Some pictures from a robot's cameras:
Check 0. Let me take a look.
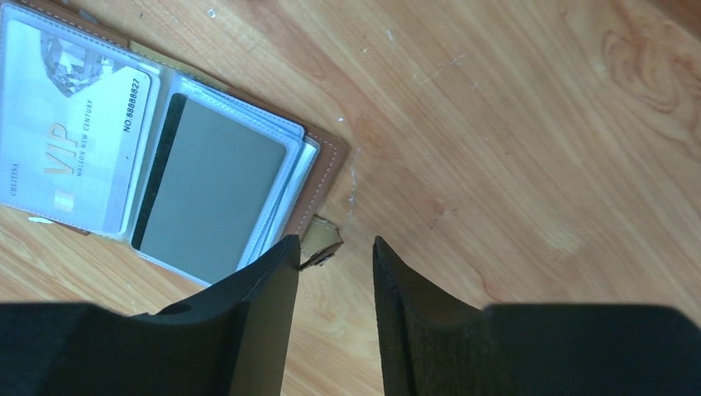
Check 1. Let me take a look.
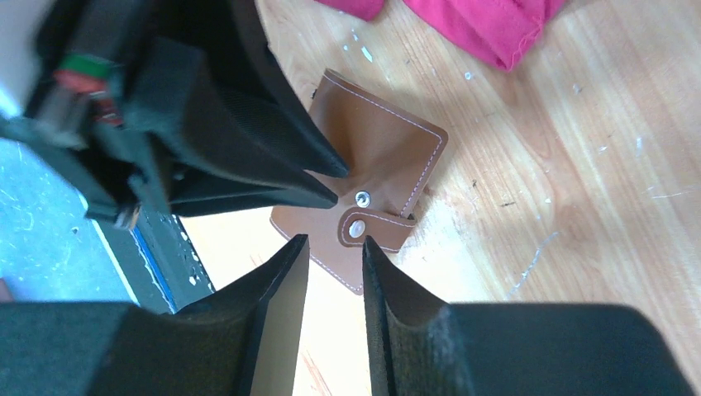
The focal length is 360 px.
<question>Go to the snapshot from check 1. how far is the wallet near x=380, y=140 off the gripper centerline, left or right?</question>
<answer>right by 0.02 metres</answer>
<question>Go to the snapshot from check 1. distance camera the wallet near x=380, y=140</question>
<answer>0.18 metres</answer>
